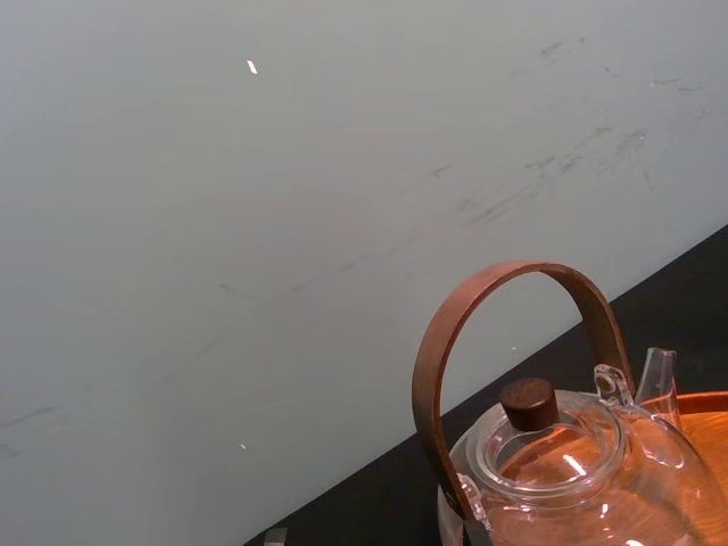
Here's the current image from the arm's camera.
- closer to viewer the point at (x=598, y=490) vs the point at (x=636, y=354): the point at (x=598, y=490)
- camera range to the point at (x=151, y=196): 359 millimeters
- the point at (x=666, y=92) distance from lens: 491 millimeters
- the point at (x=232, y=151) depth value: 369 millimeters
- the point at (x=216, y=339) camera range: 390 millimeters
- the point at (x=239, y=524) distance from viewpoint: 424 millimeters
